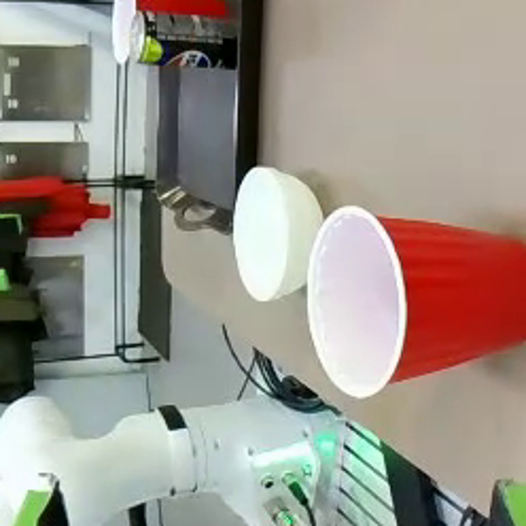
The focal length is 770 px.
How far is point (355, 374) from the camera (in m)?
0.397
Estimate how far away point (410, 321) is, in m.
0.351
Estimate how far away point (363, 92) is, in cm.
57.0
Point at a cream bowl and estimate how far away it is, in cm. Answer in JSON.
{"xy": [278, 234], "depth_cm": 61.0}
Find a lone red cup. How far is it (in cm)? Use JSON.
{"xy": [418, 302], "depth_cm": 35.3}
